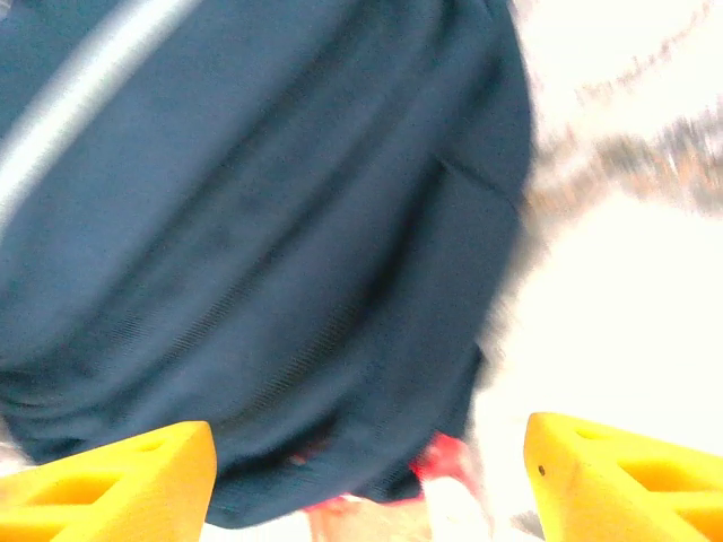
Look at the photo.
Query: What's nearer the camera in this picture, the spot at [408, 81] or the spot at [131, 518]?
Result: the spot at [131, 518]
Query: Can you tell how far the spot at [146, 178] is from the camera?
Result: Approximately 15.4 centimeters.
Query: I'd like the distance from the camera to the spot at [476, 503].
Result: I'd say 16.7 centimeters.
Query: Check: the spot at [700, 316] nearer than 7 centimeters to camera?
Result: No
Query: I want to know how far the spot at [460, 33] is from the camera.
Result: Estimated at 15.5 centimeters.
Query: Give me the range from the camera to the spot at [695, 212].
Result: 14.9 centimeters or so.
